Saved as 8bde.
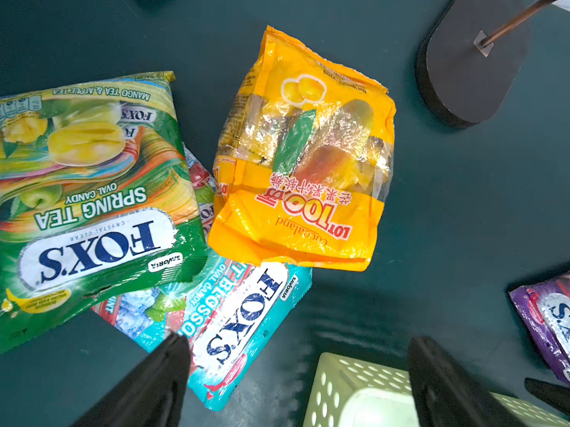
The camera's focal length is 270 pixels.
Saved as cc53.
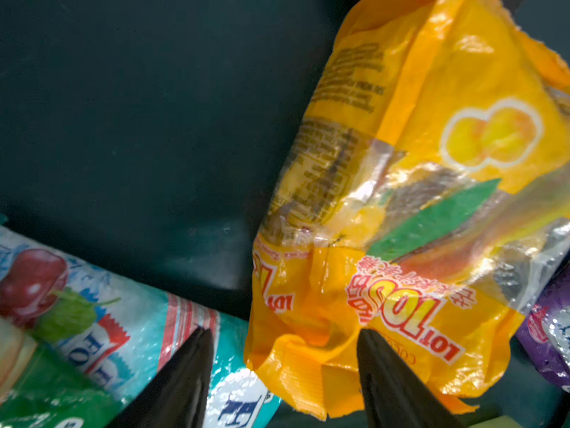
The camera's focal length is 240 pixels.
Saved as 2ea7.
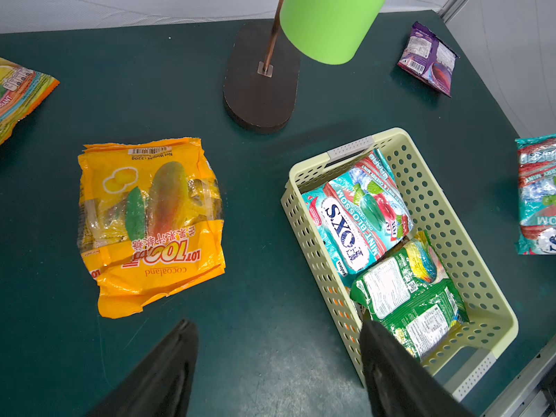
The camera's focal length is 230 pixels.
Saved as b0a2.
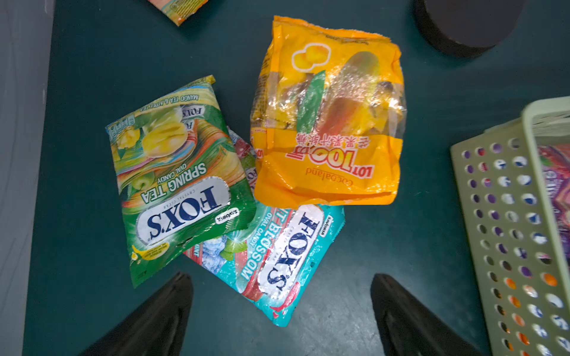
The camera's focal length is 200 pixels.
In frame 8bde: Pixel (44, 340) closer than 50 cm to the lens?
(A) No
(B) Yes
B
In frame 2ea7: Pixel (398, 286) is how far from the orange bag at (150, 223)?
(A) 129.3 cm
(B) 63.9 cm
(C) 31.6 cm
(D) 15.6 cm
C
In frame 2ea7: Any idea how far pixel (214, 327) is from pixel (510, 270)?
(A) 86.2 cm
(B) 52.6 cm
B
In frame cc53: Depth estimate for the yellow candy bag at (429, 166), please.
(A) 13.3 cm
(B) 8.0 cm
B
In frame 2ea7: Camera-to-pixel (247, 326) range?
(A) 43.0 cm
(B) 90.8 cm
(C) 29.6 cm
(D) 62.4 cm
C
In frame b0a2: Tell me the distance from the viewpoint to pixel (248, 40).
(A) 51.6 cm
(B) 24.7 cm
B
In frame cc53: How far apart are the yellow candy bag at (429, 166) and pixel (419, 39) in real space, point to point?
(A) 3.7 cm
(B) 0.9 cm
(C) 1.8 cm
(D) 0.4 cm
A
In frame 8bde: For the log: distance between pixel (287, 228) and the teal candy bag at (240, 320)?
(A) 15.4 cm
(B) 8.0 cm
B
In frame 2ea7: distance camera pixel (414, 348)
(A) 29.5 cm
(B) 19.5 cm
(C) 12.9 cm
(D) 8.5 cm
A
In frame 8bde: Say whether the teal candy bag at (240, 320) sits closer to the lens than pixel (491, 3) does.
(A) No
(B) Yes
B
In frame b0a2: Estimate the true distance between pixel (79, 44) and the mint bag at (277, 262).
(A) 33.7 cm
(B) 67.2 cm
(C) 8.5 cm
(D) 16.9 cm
A
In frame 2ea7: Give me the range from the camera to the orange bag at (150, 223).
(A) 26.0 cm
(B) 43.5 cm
A
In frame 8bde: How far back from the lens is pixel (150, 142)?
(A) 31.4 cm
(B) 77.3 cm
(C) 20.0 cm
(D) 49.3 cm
C
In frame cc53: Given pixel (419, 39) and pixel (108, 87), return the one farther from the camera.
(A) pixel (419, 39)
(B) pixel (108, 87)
B
